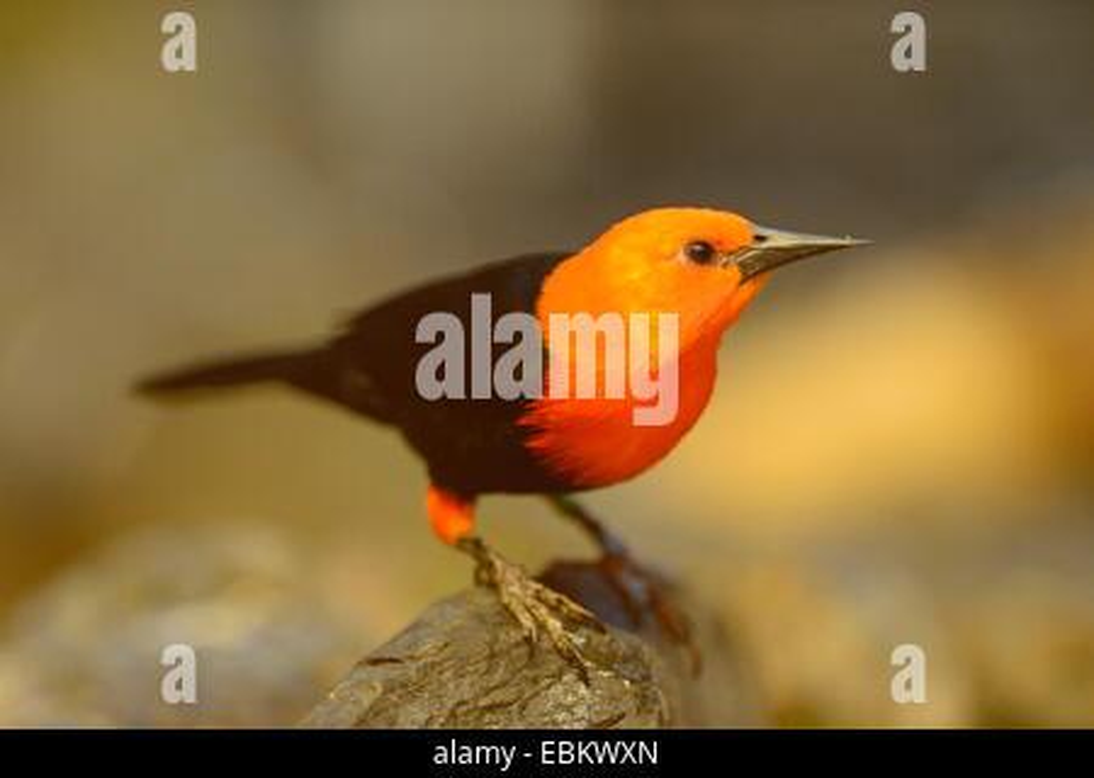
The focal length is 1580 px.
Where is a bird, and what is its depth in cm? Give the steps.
Position in the image: (545, 426)
Edge pixels: (159, 397), (866, 244)
Size in the image = sqrt((866 - 159)^2 + (397 - 244)^2) = 723 px
True size ≈ 21.0 cm
Distance from the camera = focal length * true size / size in the image = 1580 * 21.0 / 723 = 45.9 cm
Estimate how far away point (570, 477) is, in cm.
46.1
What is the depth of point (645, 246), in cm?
44.0
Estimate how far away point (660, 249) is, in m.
0.439
